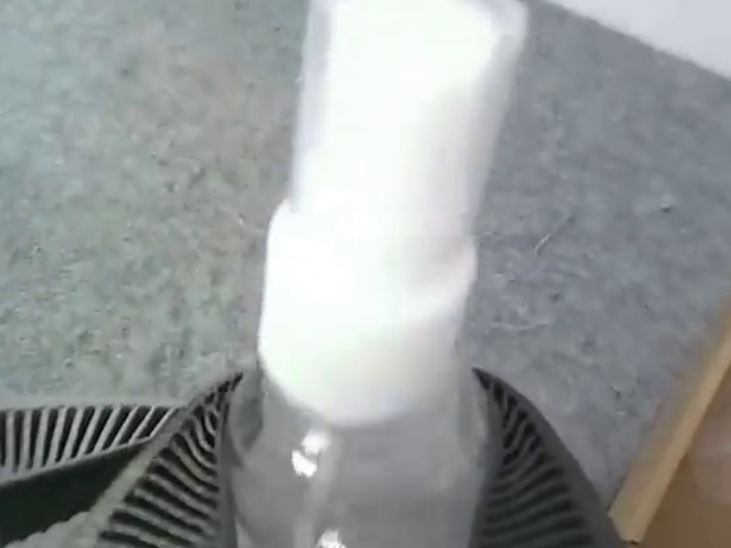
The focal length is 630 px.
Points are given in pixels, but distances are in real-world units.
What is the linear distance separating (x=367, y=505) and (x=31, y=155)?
15.51 inches

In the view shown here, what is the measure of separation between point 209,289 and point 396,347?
0.273 metres

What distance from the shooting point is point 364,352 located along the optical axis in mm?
95

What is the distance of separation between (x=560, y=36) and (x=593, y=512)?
481 mm

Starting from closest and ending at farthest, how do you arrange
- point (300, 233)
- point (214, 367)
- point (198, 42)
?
point (300, 233) → point (214, 367) → point (198, 42)

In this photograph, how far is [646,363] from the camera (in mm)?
345

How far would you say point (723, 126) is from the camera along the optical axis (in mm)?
456

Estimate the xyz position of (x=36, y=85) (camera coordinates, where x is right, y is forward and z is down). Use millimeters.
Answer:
(-228, 451, -131)

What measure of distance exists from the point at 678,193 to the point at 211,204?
308mm

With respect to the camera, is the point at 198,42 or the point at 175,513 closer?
the point at 175,513

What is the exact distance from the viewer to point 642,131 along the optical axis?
1.475ft

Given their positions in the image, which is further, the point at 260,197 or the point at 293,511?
the point at 260,197

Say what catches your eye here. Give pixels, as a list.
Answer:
- clear bottle (324, 531)

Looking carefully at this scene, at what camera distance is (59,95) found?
17.49 inches

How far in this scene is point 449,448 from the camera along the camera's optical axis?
0.361 ft

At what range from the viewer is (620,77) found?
1.568 ft

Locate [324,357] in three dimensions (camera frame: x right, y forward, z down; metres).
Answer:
(-0.006, 0.097, 0.013)

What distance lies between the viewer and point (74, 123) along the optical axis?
0.428 meters
